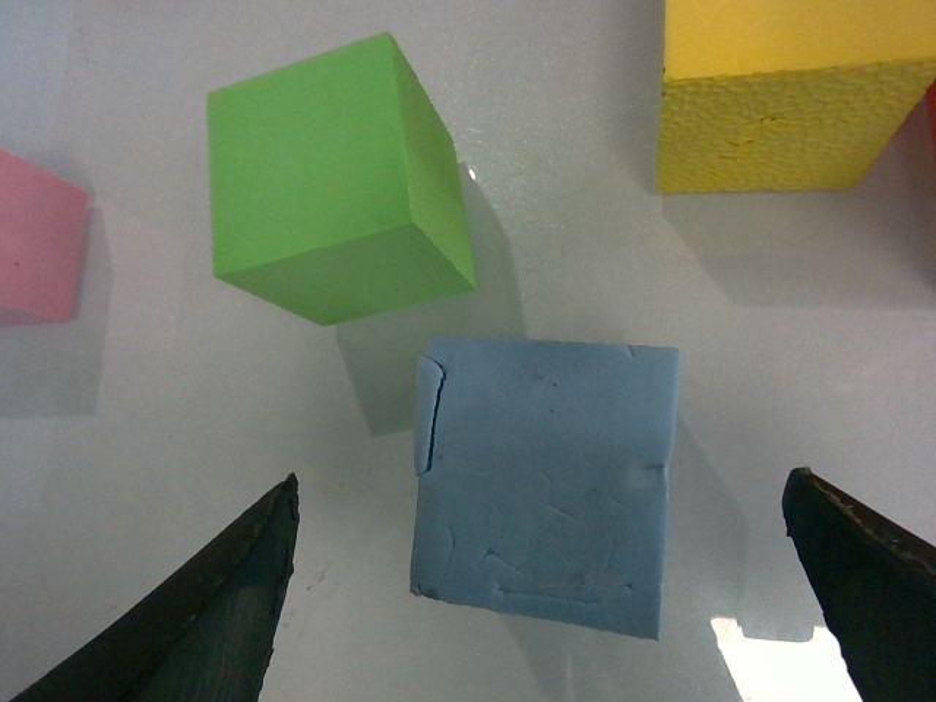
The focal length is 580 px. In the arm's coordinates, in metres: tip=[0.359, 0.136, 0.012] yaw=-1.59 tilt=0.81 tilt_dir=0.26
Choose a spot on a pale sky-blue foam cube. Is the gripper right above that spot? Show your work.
Pale sky-blue foam cube: at (544, 484)
Spot straight below the gripper: (539, 491)
Gap right in the picture ~ 0.001 m
Gap up in the picture ~ 0.001 m
Picture right, in the arm's axes = (cos(yaw), sin(yaw)) = (cos(-1.59), sin(-1.59)) = (-0.019, -1.000)
Picture up, in the arm's axes = (-sin(yaw), cos(yaw)) = (1.000, -0.019)
Move = gap right * picture right + gap up * picture up = 0.001 * (-0.019, -1.000) + 0.001 * (1.000, -0.019) = (0.001, -0.001) m
New position = tip + move = (0.359, 0.136) + (0.001, -0.001) = (0.360, 0.135) m
Distance to move = sqrt(0.001**2 + (-0.001)**2) = 0.001 m
Lined up (within 0.02 m)? 0.001 < 0.02, so yes
